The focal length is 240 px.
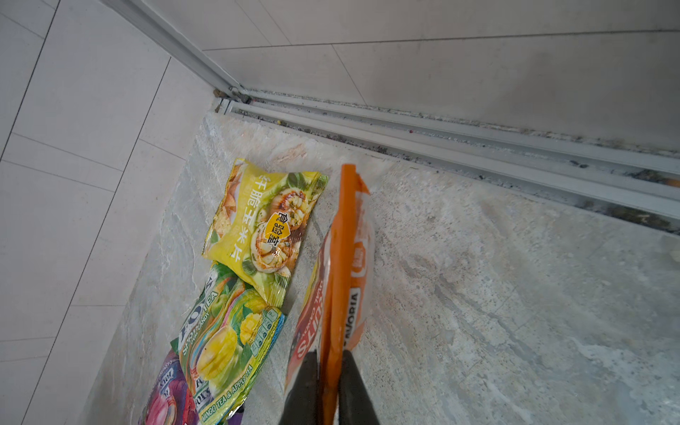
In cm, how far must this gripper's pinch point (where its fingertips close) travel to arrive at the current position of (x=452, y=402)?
12.3

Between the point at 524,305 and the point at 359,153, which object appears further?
the point at 359,153

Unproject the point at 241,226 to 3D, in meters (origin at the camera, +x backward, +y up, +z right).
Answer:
(-0.251, -0.002, -0.094)

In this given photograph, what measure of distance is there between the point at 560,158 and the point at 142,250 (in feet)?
2.125

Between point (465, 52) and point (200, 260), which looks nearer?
point (465, 52)

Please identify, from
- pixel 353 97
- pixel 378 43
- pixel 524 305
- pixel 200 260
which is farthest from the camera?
pixel 200 260

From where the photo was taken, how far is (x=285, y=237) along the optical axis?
0.237m

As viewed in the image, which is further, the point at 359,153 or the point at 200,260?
the point at 200,260

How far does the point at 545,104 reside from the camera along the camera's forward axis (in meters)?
0.178

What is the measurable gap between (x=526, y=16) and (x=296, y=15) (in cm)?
17.4

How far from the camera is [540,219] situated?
0.158m

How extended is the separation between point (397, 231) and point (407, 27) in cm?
14.4

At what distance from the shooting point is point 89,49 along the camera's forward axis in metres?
0.351

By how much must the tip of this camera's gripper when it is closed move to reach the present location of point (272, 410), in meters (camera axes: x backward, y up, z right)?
(-0.139, -0.120, -0.057)

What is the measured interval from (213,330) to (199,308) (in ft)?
0.173

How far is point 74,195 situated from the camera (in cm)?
39.2

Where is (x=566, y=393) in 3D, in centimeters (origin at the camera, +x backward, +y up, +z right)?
(-13.5, -9.0, 13.5)

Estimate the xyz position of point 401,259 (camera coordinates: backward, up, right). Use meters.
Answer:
(-0.200, -0.028, 0.060)

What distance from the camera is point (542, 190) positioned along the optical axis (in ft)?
0.592

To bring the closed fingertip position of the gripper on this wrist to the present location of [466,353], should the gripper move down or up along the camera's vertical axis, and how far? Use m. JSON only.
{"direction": "down", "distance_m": 0.032}

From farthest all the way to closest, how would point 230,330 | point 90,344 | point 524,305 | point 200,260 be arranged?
point 90,344 → point 200,260 → point 230,330 → point 524,305

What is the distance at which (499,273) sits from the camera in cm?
16.3

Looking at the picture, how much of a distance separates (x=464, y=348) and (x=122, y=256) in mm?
584

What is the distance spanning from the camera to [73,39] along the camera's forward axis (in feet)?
1.107

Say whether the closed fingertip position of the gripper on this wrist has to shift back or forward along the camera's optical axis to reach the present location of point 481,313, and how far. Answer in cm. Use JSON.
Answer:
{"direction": "forward", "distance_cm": 6.8}

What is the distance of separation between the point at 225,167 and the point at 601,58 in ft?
1.328

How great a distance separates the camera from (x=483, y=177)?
7.97 inches
